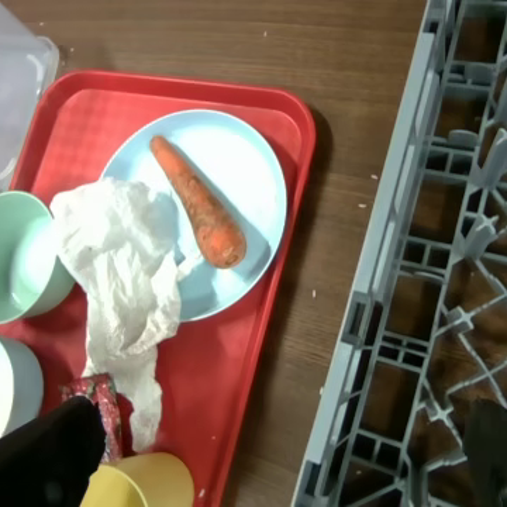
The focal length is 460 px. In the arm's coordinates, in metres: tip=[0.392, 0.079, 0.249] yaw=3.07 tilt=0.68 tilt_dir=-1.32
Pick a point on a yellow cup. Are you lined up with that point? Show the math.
Yellow cup: pixel (145, 480)
Spot straight below the gripper: (363, 372)
Offset right in the image ≈ -0.142 m
Offset up in the image ≈ -0.070 m
Image right, in the arm's axes = (cos(yaw), sin(yaw)) = (cos(3.07), sin(3.07)) = (-0.997, 0.072)
Image up, in the arm's axes = (-sin(yaw), cos(yaw)) = (-0.072, -0.997)
Move = offset right × image right + offset up × image up = -0.142 × (-0.997, 0.072) + (-0.070) × (-0.072, -0.997) = (0.147, 0.060) m
Target = tip + move = (0.392, 0.079) + (0.147, 0.060) = (0.539, 0.139) m
Length of the move = √(0.147² + 0.060²) = 0.159 m
Lined up (within 0.02 m)? 0.159 ≥ 0.02, so no
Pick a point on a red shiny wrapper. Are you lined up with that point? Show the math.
Red shiny wrapper: pixel (97, 386)
Spot straight below the gripper: (363, 372)
Offset right in the image ≈ -0.225 m
Offset up in the image ≈ -0.017 m
Image right, in the arm's axes = (cos(yaw), sin(yaw)) = (cos(3.07), sin(3.07)) = (-0.997, 0.072)
Image up, in the arm's axes = (-sin(yaw), cos(yaw)) = (-0.072, -0.997)
Move = offset right × image right + offset up × image up = -0.225 × (-0.997, 0.072) + (-0.017) × (-0.072, -0.997) = (0.226, 0.001) m
Target = tip + move = (0.392, 0.079) + (0.226, 0.001) = (0.618, 0.080) m
Length of the move = √(0.226² + 0.001²) = 0.226 m
Lined up (within 0.02 m)? 0.226 ≥ 0.02, so no
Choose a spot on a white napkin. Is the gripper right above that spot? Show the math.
White napkin: pixel (117, 241)
Spot straight below the gripper: (363, 372)
Offset right in the image ≈ -0.188 m
Offset up in the image ≈ 0.097 m
Image right, in the arm's axes = (cos(yaw), sin(yaw)) = (cos(3.07), sin(3.07)) = (-0.997, 0.072)
Image up, in the arm's axes = (-sin(yaw), cos(yaw)) = (-0.072, -0.997)
Move = offset right × image right + offset up × image up = -0.188 × (-0.997, 0.072) + 0.097 × (-0.072, -0.997) = (0.180, -0.110) m
Target = tip + move = (0.392, 0.079) + (0.180, -0.110) = (0.572, -0.031) m
Length of the move = √(0.180² + (-0.110)²) = 0.211 m
Lined up (within 0.02 m)? 0.211 ≥ 0.02, so no
